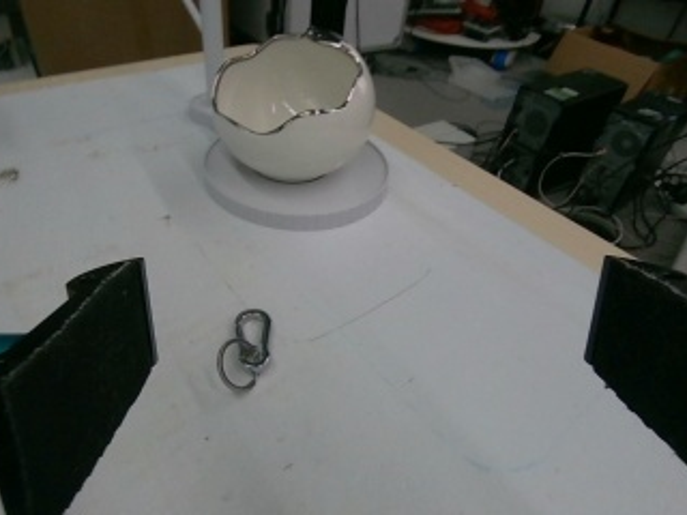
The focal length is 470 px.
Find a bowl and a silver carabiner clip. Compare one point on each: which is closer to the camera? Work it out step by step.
Bowl: at (293, 91), depth ~ 42.6 cm
Silver carabiner clip: at (252, 316), depth ~ 30.4 cm
Comparison: 30.4 < 42.6
Closer to the camera: silver carabiner clip
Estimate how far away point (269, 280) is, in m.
0.33
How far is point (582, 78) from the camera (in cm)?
160.2
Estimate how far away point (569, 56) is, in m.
2.32
